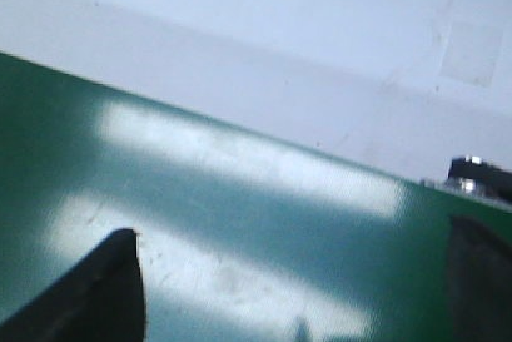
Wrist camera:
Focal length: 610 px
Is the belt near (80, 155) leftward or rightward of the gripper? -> It's left for the belt near (80, 155).
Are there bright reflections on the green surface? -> Yes, two bright bands of light are reflected on it.
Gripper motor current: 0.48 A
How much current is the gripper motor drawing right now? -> The gripper motor is drawing 0.48 A.
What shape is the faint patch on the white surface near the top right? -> Roughly rectangular
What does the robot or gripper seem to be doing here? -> Hovering over a green surface
